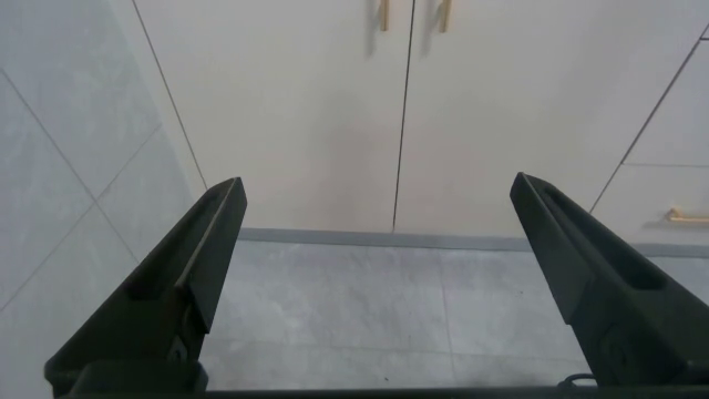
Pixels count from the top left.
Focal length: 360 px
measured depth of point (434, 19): 0.530 metres
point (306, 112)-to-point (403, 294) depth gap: 0.234 metres
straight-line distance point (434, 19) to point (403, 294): 0.610 metres
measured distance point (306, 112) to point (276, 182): 0.189 metres
